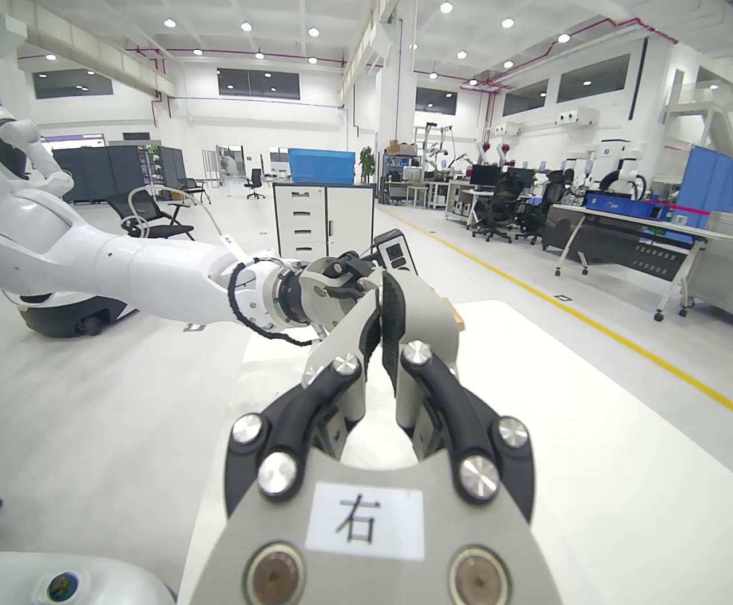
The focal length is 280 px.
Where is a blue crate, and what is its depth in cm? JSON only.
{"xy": [324, 167], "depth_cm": 199.2}
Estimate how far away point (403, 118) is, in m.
5.222
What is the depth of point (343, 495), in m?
0.054
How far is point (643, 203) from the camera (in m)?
2.119
